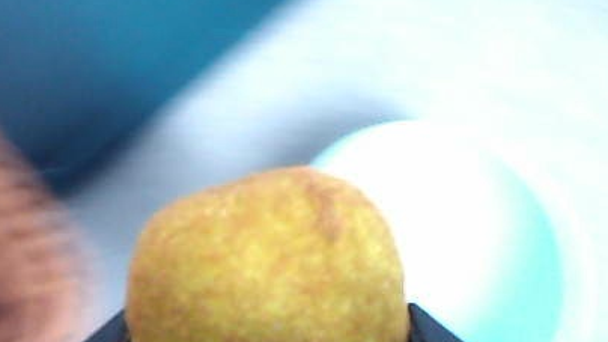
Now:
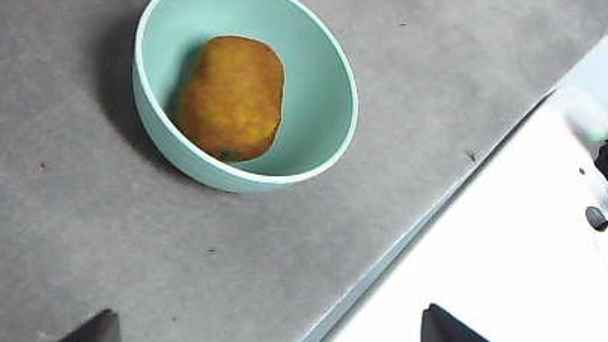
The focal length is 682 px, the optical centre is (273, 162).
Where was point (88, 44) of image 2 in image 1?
hidden
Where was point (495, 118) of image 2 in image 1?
out of view
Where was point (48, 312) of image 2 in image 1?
out of view
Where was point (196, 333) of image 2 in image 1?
out of view
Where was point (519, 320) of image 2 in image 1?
out of view
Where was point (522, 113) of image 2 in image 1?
out of view
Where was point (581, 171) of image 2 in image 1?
out of view
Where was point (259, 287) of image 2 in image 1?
out of view
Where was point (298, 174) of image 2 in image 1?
out of view
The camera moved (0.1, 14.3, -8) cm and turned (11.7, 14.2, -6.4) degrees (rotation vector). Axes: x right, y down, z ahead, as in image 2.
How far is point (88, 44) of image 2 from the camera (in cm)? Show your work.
In image 1: hidden, so can't triangulate
Depth ≈ 37.1 cm
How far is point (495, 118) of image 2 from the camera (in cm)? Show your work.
In image 1: out of view, so can't triangulate
Depth ≈ 49.3 cm
